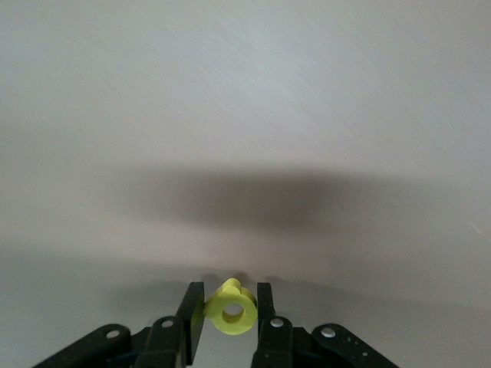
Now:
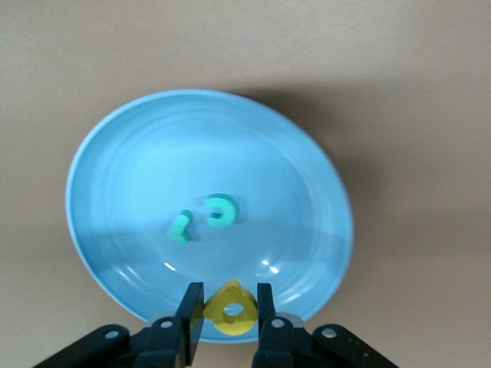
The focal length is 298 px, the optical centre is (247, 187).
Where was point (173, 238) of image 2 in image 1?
out of view
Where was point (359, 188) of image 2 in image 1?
out of view
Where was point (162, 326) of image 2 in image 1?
on the gripper
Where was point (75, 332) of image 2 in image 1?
out of view
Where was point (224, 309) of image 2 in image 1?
moved
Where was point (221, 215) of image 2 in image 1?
out of view
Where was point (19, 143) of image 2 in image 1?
out of view
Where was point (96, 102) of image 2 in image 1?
out of view
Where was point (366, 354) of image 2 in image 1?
on the gripper
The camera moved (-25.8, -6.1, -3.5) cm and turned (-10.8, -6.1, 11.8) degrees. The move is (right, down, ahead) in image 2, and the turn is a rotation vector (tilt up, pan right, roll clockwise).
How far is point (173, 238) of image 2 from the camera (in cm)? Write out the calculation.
Match in image 1: out of view, so can't triangulate
Estimated depth ≈ 22.2 cm
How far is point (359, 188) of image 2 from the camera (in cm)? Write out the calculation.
Match in image 1: out of view, so can't triangulate
Estimated depth ≈ 20.2 cm
